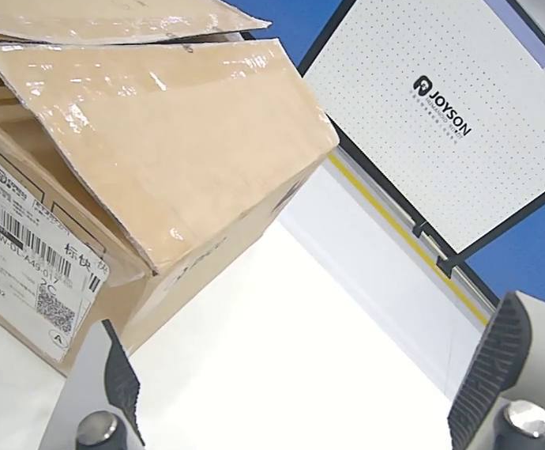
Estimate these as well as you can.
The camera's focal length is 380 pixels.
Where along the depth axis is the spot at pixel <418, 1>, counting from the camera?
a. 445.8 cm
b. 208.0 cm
b
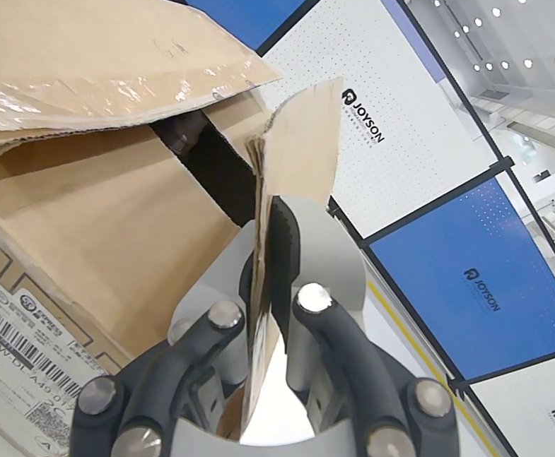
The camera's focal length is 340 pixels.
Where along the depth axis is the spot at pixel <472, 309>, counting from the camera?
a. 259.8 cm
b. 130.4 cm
a
